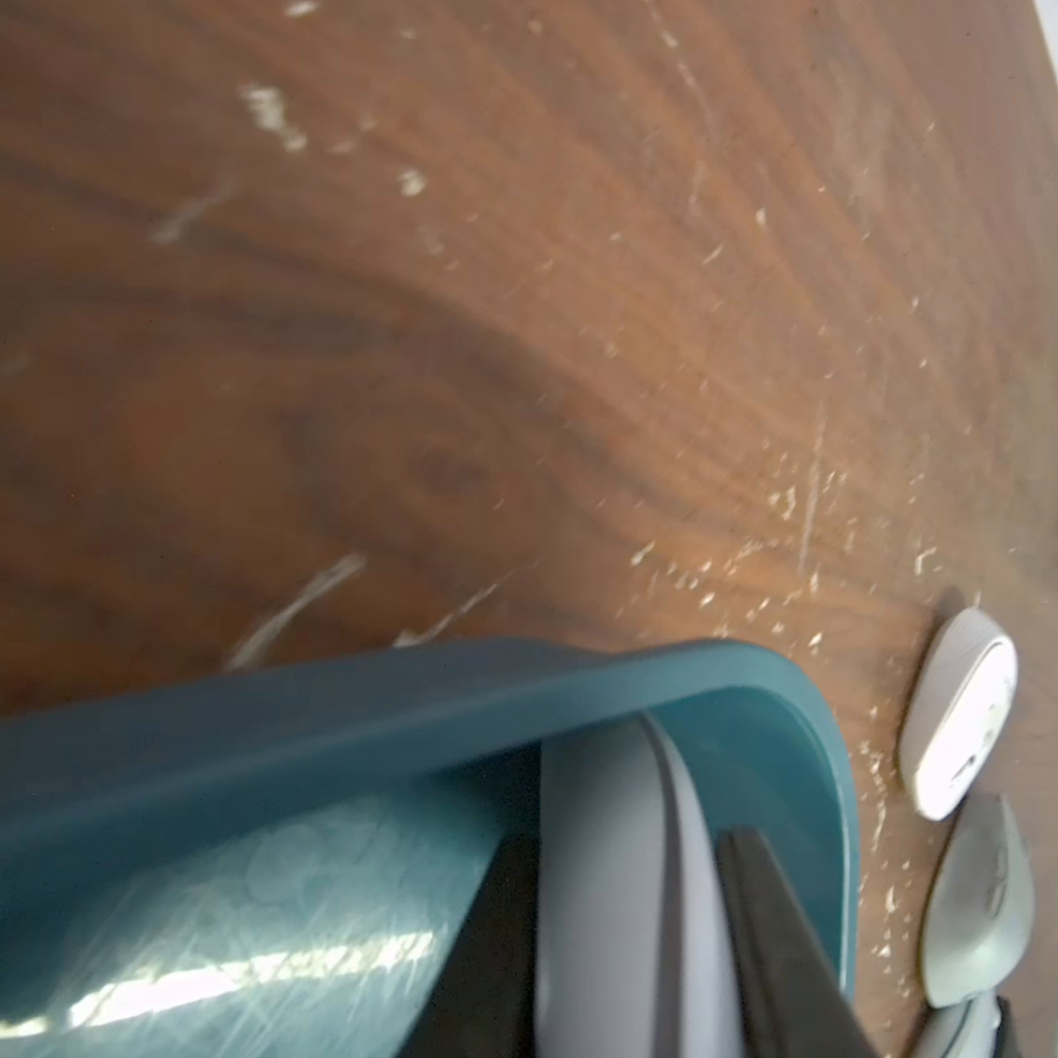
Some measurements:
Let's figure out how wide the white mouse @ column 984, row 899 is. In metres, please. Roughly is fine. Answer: about 0.05m
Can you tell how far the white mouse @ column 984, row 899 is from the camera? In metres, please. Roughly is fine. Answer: about 0.31m
